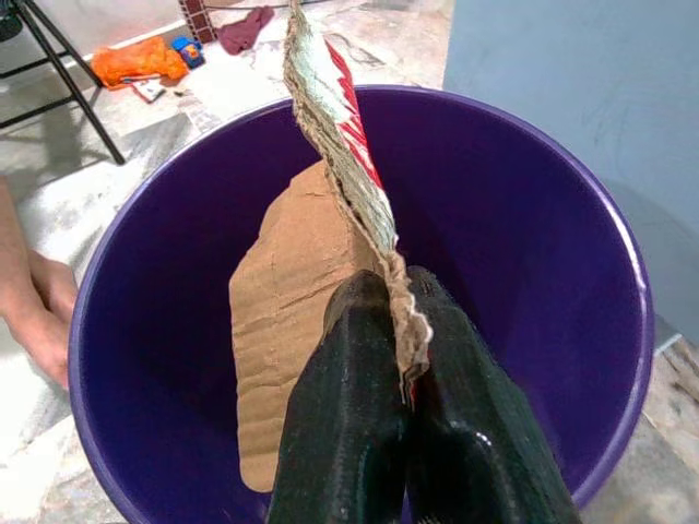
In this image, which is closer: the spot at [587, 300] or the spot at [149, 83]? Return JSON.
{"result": "spot at [587, 300]"}
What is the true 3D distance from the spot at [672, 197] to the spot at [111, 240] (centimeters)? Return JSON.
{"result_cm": 33.9}
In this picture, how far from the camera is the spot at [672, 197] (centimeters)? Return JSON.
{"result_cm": 27.8}
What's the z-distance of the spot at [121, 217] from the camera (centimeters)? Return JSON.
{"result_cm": 25.0}
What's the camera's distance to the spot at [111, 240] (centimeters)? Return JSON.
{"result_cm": 24.6}
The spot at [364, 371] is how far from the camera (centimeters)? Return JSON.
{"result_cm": 6.1}
